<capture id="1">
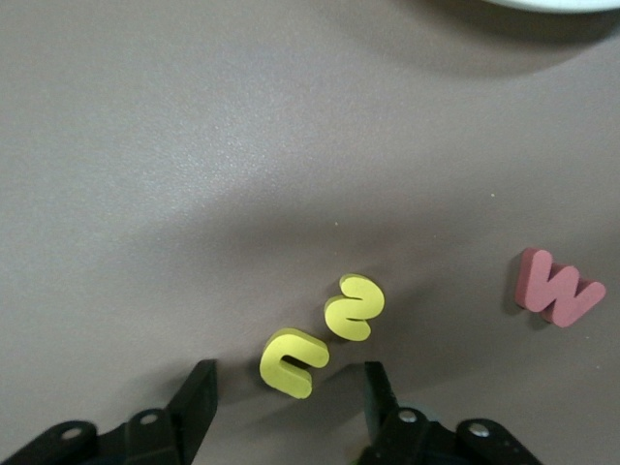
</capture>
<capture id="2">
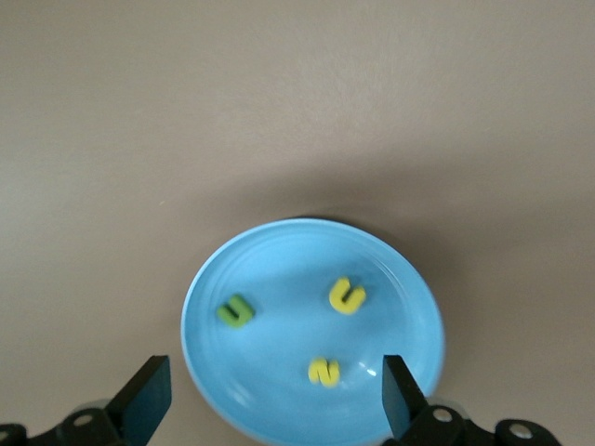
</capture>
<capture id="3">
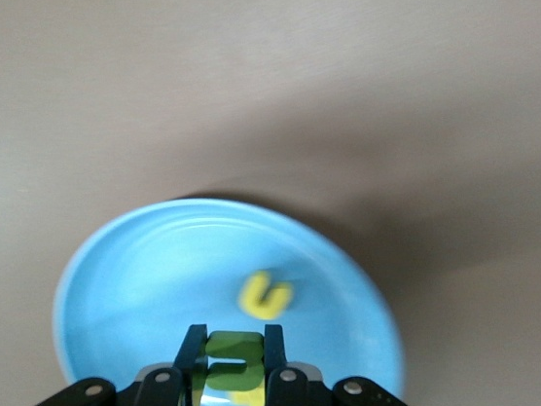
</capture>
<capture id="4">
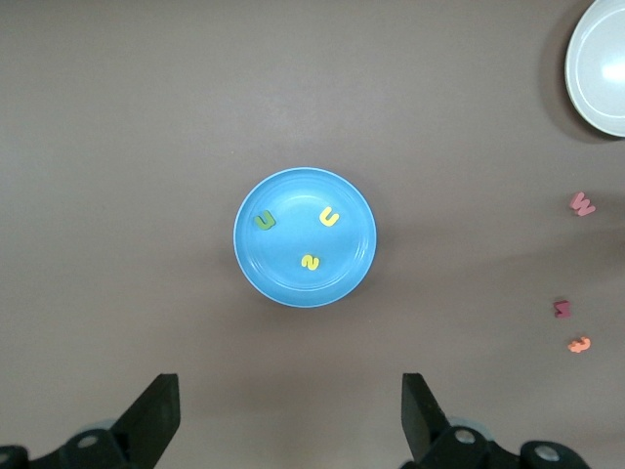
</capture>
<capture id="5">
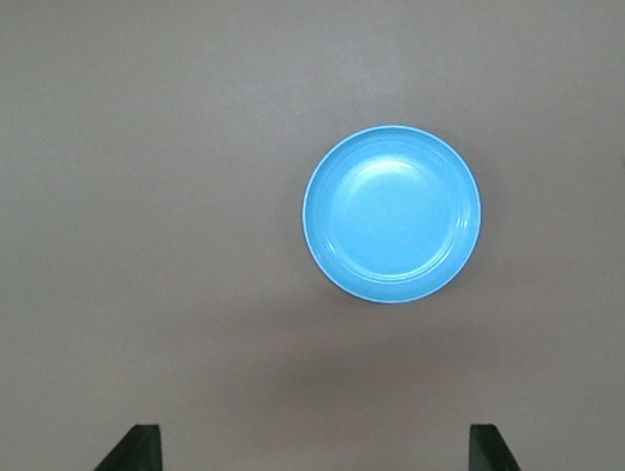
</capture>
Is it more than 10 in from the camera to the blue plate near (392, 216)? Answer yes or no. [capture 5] yes
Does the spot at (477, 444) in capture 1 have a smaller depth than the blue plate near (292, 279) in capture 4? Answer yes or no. yes
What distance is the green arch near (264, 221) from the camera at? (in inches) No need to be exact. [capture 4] 21 in
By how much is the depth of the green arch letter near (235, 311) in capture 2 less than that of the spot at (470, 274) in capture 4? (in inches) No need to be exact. 11 in
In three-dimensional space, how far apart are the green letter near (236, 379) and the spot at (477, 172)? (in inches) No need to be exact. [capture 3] 6 in
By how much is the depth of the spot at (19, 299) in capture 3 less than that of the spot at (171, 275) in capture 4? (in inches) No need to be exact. 12 in
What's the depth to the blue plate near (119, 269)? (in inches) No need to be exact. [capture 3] 9 in
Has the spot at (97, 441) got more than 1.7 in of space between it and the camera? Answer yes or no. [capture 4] yes
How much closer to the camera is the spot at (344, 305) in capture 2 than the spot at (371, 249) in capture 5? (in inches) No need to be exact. 13 in
